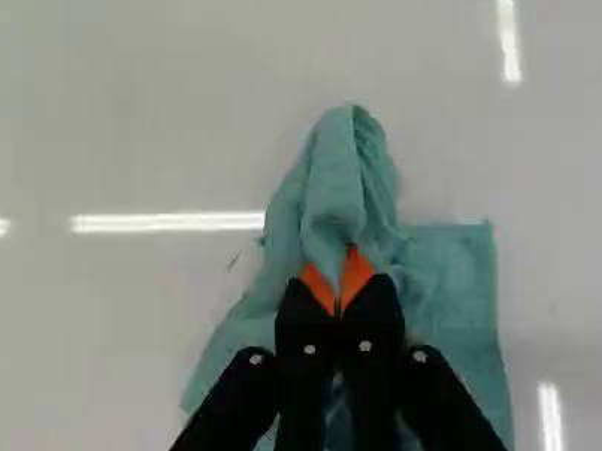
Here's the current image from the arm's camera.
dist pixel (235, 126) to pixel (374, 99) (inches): 4
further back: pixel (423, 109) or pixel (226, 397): pixel (423, 109)
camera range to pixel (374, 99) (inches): 9
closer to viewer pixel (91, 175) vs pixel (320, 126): pixel (320, 126)
